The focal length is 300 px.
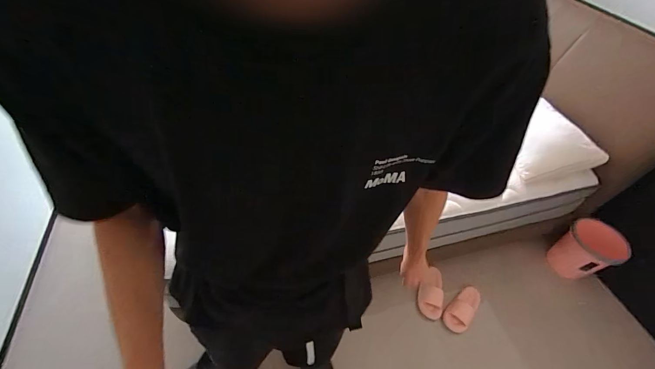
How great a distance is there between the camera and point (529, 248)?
1.75 metres

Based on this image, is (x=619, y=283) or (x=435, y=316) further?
(x=619, y=283)

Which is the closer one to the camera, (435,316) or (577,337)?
(435,316)

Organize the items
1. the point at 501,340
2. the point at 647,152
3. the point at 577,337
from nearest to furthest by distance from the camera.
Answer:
the point at 647,152 < the point at 577,337 < the point at 501,340

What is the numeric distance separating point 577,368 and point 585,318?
26.0 centimetres

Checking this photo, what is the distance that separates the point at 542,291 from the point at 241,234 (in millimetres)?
1891

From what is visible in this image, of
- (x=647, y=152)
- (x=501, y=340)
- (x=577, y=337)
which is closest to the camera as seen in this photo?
(x=647, y=152)

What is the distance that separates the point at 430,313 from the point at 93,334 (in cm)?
169.2

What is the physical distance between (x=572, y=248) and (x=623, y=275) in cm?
38.8

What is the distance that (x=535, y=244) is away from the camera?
173.3 centimetres

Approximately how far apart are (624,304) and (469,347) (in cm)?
80.0

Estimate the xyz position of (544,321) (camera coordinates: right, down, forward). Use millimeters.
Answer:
(1196, 755, 1646)

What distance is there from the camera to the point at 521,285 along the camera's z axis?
1.75 meters

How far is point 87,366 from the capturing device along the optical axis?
4.683ft

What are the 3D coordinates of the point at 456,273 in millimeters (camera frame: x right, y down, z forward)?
(824, 565, 1910)

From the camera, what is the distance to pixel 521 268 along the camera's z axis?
5.774 ft

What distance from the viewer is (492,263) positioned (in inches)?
72.91

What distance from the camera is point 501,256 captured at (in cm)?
183.0

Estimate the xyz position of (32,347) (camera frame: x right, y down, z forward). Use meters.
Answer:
(-1.265, 0.700, 1.282)

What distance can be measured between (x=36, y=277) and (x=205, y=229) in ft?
5.14

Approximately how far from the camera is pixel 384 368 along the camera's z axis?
5.532 feet

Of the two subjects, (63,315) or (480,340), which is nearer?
(63,315)

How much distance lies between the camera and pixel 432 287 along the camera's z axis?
1483 millimetres
